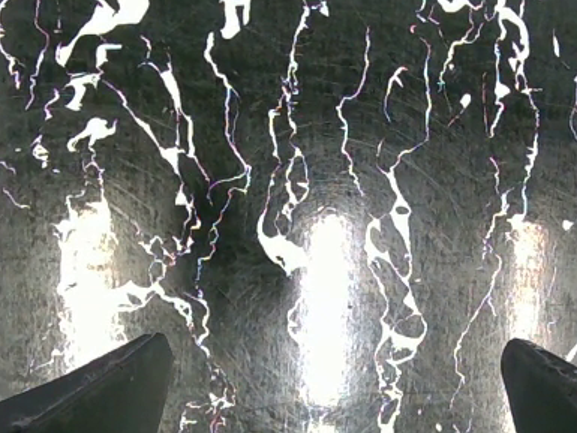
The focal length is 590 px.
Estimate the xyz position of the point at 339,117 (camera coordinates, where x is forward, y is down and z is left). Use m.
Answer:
(0.292, -0.048, -0.026)

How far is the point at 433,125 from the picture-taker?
0.299 meters

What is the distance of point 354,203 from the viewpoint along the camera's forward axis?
29.4 centimetres

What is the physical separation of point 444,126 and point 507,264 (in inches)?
3.21

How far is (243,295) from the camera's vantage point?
0.288 meters

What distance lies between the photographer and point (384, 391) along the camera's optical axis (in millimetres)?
299

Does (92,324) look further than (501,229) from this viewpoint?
No

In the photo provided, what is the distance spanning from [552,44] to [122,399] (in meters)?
0.286

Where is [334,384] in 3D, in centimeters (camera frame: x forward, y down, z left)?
(29.5, 8.7, -2.4)

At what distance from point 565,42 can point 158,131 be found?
0.215 m

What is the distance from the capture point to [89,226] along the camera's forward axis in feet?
0.910

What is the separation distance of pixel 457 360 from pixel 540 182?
106 mm

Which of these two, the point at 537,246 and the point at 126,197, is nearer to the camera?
the point at 126,197

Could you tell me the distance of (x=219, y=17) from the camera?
0.929 feet

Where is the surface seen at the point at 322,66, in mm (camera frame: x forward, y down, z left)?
(290, -72, -17)

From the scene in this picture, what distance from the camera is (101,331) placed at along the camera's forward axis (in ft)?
0.916

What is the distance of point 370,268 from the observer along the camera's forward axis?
11.66 inches

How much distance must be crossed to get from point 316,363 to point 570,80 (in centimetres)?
20.2

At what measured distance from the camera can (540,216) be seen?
30.8 centimetres

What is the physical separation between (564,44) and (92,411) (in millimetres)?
300

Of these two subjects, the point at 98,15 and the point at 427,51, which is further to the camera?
the point at 427,51
